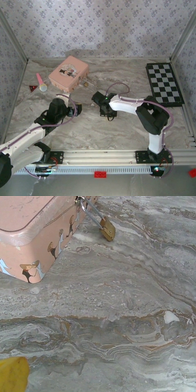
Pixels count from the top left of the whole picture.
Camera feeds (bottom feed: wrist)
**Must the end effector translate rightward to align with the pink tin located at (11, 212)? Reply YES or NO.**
NO

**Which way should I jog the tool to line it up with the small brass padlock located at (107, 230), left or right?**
I'd say left.

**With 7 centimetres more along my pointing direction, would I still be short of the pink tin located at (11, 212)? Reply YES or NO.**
YES

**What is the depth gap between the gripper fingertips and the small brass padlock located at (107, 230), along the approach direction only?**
About 22.7 centimetres.

